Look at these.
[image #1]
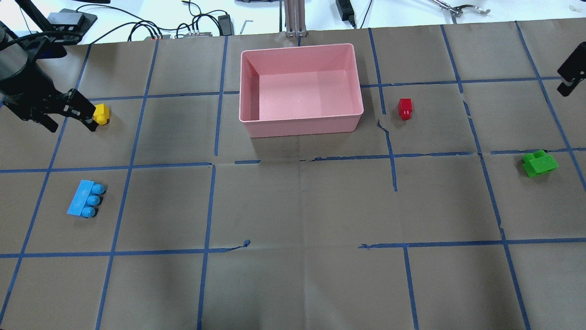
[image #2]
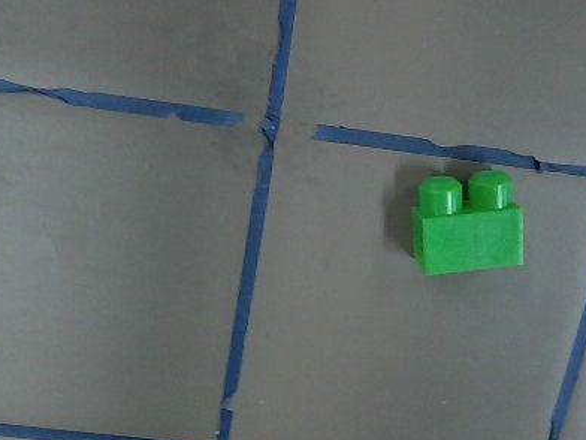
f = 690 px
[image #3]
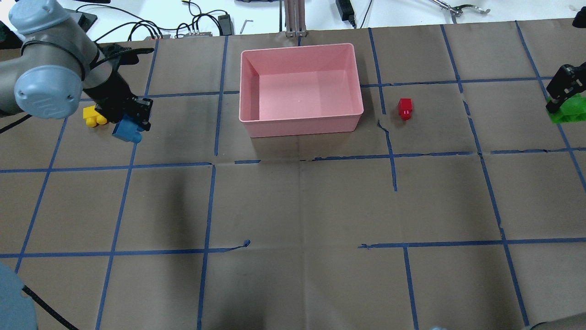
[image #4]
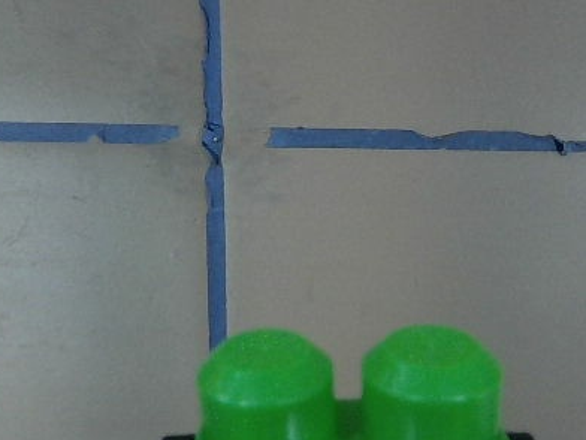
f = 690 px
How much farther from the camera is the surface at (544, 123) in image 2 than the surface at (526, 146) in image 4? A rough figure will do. 9 cm
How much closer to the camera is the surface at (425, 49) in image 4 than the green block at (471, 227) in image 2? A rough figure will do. 9 cm
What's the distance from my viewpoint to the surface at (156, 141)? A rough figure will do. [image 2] 44 cm
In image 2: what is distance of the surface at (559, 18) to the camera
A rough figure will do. 42 cm
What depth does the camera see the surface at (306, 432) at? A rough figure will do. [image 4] 12 cm
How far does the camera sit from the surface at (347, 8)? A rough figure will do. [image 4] 33 cm
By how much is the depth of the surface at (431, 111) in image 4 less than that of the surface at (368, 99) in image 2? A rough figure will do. 9 cm
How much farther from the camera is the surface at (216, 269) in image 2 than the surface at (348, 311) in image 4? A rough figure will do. 8 cm
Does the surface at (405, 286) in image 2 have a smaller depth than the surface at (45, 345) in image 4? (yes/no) no
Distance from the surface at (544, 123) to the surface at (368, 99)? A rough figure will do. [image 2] 12 cm
